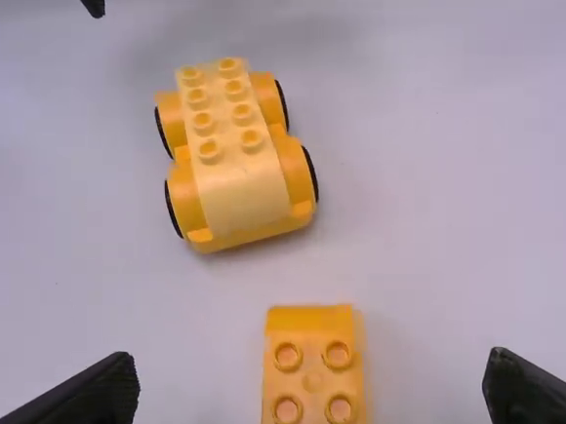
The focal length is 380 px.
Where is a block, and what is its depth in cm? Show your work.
Pixel: (314, 384)
Edge pixels: (262, 382), (363, 382)
Size in pixels = 363 − 262 = 101 px
Actual size ≈ 3.1 cm
Distance from the camera = focal length × actual size ÷ size in pixels = 380 × 3.1 ÷ 101 = 11.7 cm
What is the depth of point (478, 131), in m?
0.202
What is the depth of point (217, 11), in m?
0.275
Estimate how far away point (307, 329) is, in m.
0.125
